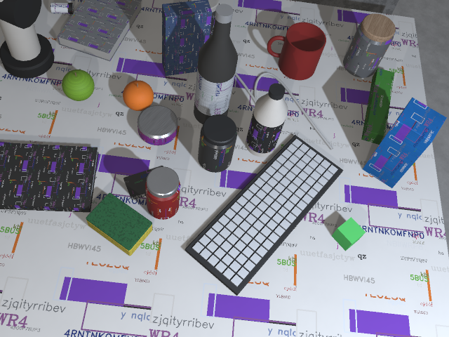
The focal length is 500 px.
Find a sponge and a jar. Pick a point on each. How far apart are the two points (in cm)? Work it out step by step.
Sponge: pixel (119, 224), depth ≈ 93.9 cm
Jar: pixel (217, 143), depth ≈ 95.7 cm
Offset in the image plane ≈ 23.6 cm
Depth offset = 95.7 − 93.9 = 1.8 cm
Straight-line distance = √(offset in the image plane² + depth offset²) = √(23.6² + 1.8²) = 23.7 cm
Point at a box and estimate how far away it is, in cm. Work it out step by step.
Position in the image: (378, 107)
Edge pixels: (368, 104), (388, 108)
Span in the image = √((388 − 368)² + (108 − 104)²) = 20 px
Physical span ≈ 4.7 cm
Depth = focal length × physical span / span in the image = 500 × 4.7 / 20 = 117.5 cm
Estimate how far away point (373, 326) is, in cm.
93.1
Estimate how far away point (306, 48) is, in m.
1.23
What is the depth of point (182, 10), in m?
1.02
